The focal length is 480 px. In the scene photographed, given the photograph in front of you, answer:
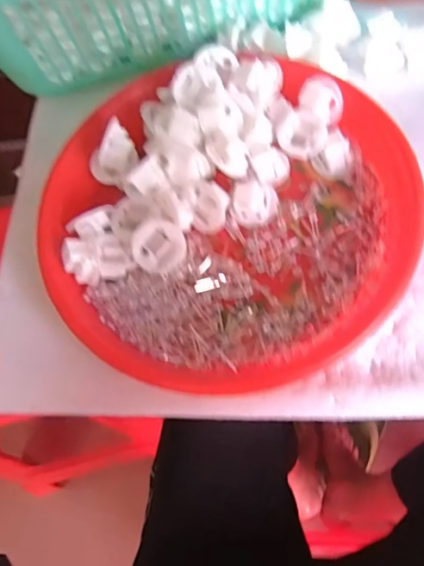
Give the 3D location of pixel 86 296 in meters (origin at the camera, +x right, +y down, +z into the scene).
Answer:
(-0.077, 0.011, 0.314)

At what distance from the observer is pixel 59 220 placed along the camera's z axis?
1.090 ft

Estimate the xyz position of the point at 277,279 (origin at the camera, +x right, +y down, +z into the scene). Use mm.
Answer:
(42, -1, 307)

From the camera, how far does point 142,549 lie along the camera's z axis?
456 mm

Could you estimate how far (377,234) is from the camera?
1.011ft

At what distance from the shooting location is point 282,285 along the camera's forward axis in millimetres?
304

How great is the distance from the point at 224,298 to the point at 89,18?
0.691ft

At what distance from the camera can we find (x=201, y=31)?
0.381 m

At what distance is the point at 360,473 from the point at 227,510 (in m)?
0.453

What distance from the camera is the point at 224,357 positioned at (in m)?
0.288

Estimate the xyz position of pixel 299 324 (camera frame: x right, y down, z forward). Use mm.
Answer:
(54, 26, 290)

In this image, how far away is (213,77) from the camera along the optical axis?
0.336 m

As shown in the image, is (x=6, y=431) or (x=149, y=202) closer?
(x=149, y=202)

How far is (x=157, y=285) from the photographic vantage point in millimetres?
313

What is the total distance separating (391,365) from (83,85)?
312 millimetres

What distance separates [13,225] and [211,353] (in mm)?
172

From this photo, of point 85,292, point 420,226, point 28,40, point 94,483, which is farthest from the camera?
point 94,483

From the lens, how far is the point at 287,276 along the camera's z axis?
307mm

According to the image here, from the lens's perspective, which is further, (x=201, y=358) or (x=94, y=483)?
(x=94, y=483)

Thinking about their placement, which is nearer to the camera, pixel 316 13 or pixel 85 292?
pixel 85 292

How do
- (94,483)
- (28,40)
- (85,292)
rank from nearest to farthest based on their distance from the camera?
1. (85,292)
2. (28,40)
3. (94,483)

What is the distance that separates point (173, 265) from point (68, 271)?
0.065 meters

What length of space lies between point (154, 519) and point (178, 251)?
0.305m
